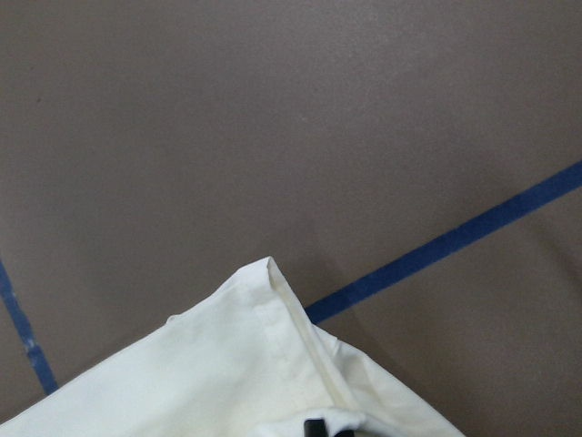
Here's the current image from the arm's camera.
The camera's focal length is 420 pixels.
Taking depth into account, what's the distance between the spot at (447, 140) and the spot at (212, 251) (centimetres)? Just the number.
13.1
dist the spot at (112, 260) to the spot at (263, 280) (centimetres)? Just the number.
9.3
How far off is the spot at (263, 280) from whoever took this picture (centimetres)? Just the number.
20.6
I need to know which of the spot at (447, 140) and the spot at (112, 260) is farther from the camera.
spot at (112, 260)
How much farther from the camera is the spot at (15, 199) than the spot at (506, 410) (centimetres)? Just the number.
6.4
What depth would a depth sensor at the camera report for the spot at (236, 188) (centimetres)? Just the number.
22.2
